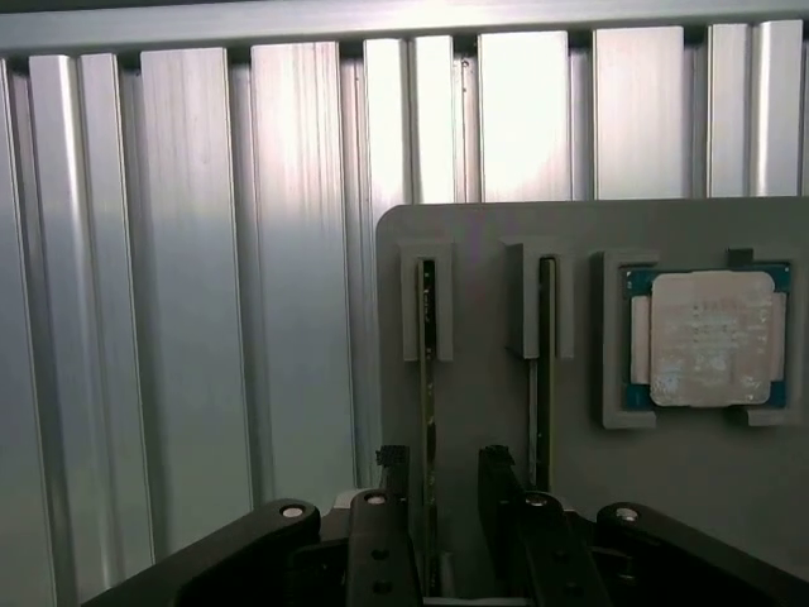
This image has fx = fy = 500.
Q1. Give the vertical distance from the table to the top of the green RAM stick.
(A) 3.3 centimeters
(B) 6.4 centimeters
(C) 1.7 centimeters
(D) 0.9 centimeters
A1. (A)

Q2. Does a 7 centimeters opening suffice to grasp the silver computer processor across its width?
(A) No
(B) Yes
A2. (B)

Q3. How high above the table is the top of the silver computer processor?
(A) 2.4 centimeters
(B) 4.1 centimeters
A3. (A)

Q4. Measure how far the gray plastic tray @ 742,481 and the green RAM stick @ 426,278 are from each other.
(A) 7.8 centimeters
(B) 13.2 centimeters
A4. (B)

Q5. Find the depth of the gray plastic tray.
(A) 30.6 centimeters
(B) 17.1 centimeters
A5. (B)

